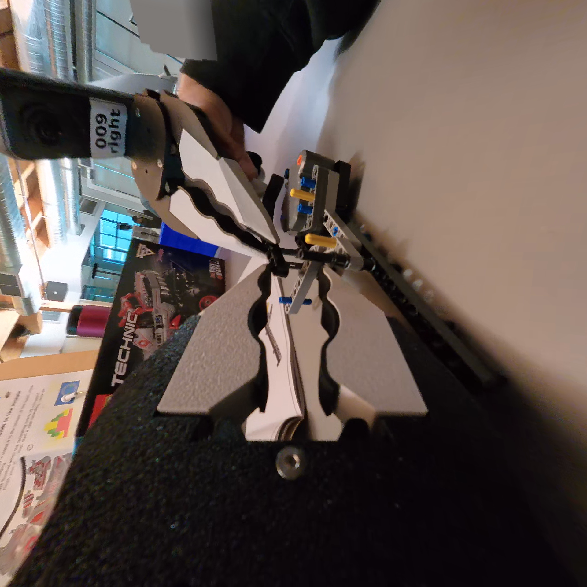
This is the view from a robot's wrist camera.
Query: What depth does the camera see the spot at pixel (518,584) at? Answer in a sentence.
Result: The distance between the lens and the spot at pixel (518,584) is 3.7 centimetres.
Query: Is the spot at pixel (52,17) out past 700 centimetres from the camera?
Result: nope
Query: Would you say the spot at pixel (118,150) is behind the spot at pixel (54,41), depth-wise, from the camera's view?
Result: nope
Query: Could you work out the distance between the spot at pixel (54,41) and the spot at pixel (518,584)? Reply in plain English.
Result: Straight-line distance, the spot at pixel (54,41) to the spot at pixel (518,584): 678.4 centimetres.
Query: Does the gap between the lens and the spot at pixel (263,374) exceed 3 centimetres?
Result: yep
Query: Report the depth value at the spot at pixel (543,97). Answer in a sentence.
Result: The camera sees the spot at pixel (543,97) at a depth of 9.0 centimetres.
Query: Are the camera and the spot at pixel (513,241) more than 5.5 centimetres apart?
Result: yep
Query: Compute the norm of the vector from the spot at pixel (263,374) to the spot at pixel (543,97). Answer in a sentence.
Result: The real-world distance between the spot at pixel (263,374) and the spot at pixel (543,97) is approximately 13.9 centimetres.
